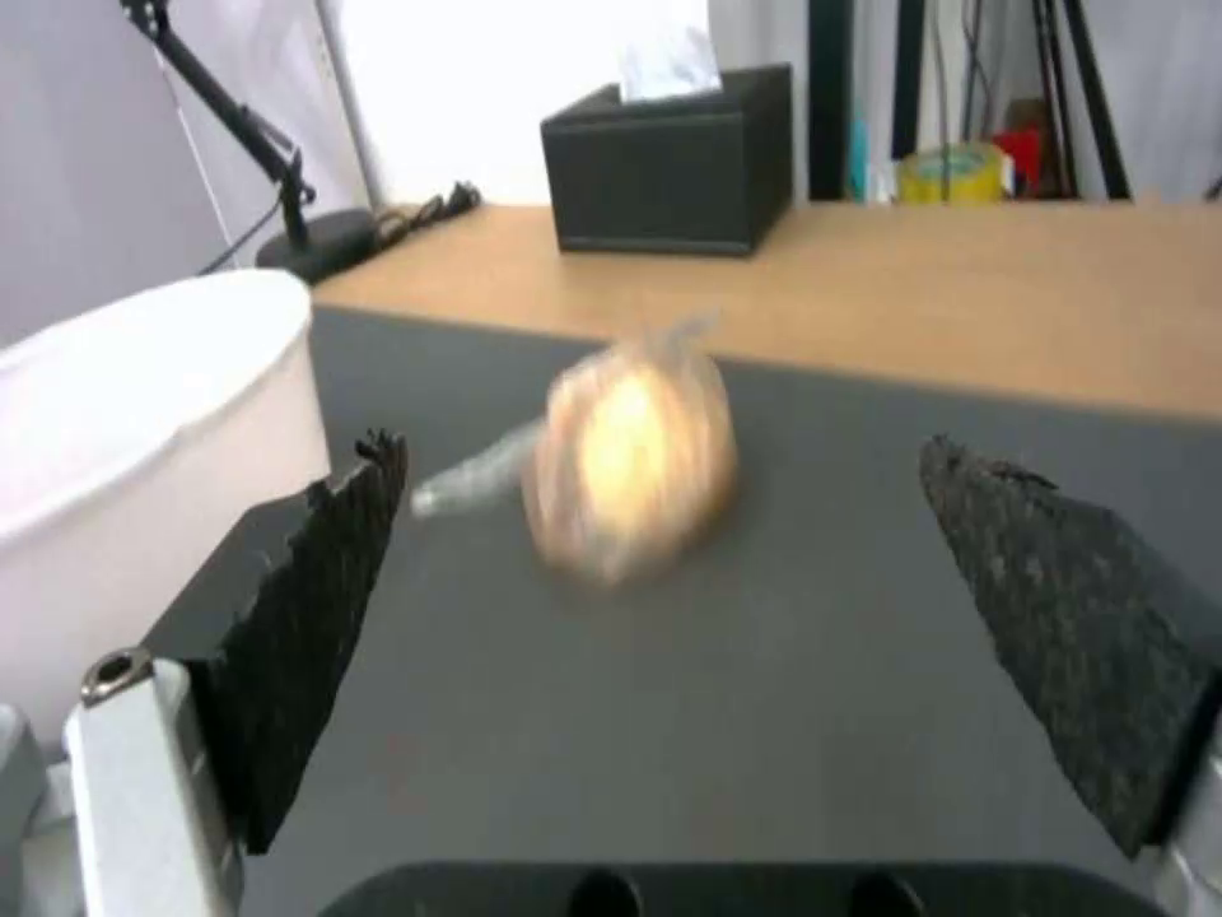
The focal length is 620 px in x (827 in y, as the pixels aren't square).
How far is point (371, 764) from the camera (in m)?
0.238
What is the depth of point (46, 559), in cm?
23.6
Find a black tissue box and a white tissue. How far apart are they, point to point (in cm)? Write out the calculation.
Black tissue box: pixel (689, 173), depth ≈ 52.8 cm
White tissue: pixel (668, 59), depth ≈ 53.1 cm
Gap across the image ≈ 7.7 cm
Depth gap = 53.1 − 52.8 = 0.3 cm
Straight-line distance = √(gap across the image² + depth gap²) = √(7.7² + 0.3²) = 7.7 cm
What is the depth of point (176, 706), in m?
0.069
